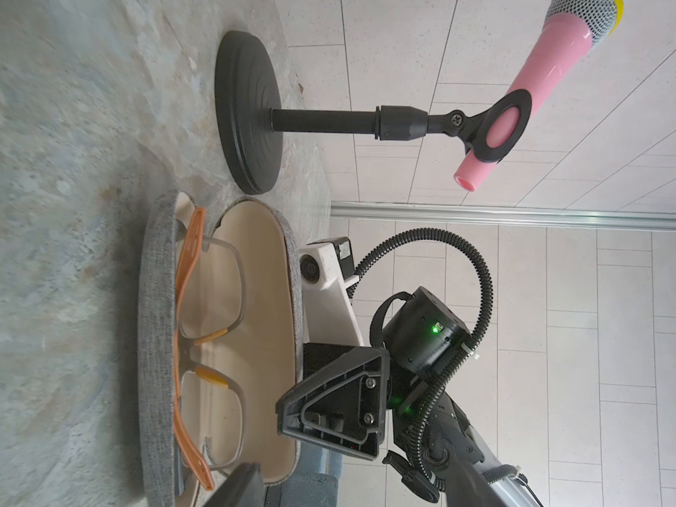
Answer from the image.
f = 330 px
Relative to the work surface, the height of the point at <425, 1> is 0.150 meters.
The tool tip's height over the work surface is 0.112 meters.
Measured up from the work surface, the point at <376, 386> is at 0.117 meters.
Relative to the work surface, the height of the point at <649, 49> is 0.406 meters.
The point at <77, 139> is 0.000 meters above the work surface.
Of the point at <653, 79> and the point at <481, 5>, the point at <481, 5> is lower.
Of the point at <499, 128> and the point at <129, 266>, the point at <129, 266> is lower.
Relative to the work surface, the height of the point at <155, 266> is 0.021 meters.
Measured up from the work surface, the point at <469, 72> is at 0.218 meters.
